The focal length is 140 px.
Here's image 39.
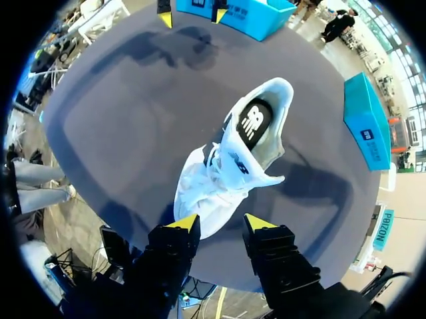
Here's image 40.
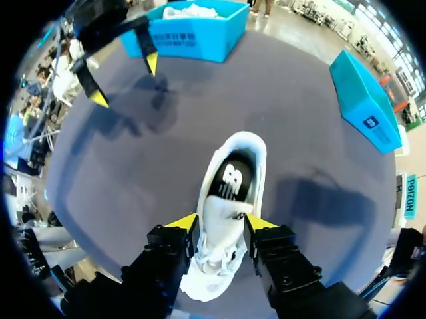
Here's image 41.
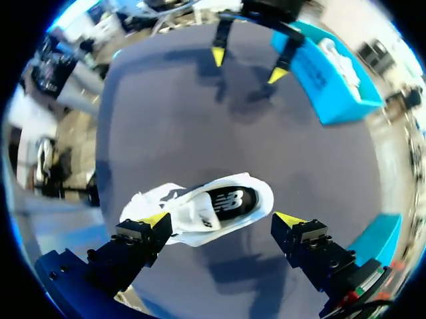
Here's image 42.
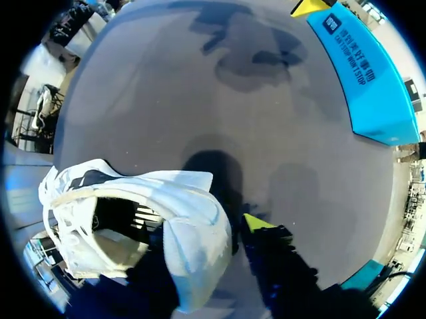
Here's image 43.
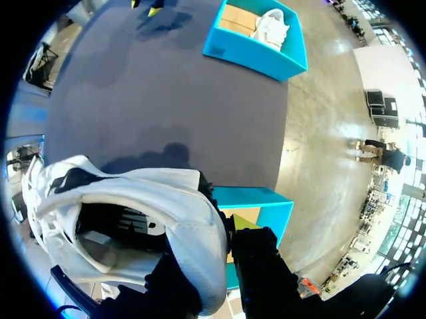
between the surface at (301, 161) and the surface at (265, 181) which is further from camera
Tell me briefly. I'd go with the surface at (301, 161).
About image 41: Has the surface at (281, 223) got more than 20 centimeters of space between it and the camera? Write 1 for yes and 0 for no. 0
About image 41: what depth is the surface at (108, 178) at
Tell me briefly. Somewhere near 27.0 centimeters.
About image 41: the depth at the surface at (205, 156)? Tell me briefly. The camera is 28.6 centimeters from the surface at (205, 156).
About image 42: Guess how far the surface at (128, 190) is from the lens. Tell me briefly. 7.2 centimeters, roughly.
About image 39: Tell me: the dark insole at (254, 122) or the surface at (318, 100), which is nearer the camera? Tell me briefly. Closer: the dark insole at (254, 122)
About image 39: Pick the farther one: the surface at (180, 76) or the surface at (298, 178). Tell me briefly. The surface at (298, 178), I'd say.
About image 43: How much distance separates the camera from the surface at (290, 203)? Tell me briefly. The surface at (290, 203) sits about 35.0 centimeters away.
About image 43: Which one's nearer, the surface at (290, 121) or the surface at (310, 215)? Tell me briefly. The surface at (290, 121), it seems.
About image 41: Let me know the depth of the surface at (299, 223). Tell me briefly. Looks like 7.7 centimeters.
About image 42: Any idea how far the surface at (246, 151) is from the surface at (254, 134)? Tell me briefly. Approximately 2.2 centimeters.
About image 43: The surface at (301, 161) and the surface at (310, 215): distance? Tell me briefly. About 106.0 centimeters apart.
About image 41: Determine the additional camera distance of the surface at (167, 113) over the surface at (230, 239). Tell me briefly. Depth difference is 4.1 centimeters.
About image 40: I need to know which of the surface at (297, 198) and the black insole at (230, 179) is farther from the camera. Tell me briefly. The surface at (297, 198) is further away.
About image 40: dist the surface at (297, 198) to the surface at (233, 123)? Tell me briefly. approx 20.6 centimeters
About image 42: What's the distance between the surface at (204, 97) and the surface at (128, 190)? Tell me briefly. Roughly 13.4 centimeters.
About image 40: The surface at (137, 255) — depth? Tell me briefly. Depth: 20.9 centimeters.
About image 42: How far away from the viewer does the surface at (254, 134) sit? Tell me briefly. The depth is 15.9 centimeters.
